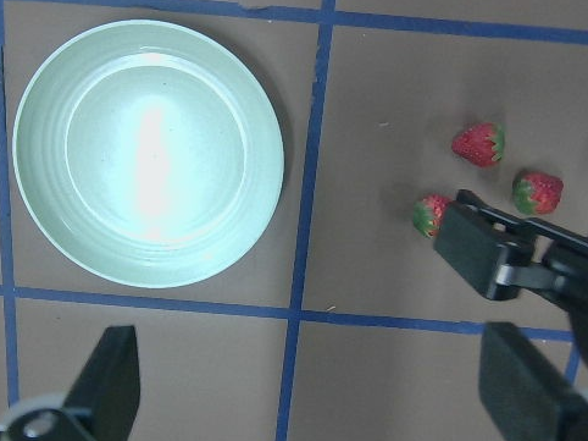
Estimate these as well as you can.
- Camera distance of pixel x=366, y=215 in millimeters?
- approximately 455 mm
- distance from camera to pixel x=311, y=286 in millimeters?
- approximately 473 mm
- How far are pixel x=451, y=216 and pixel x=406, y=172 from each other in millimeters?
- approximately 137 mm
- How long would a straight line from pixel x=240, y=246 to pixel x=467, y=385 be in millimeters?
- approximately 238 mm
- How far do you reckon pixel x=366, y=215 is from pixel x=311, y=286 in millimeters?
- approximately 74 mm
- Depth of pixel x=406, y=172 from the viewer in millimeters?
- approximately 445 mm
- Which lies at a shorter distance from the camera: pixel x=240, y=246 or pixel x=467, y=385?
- pixel x=240, y=246
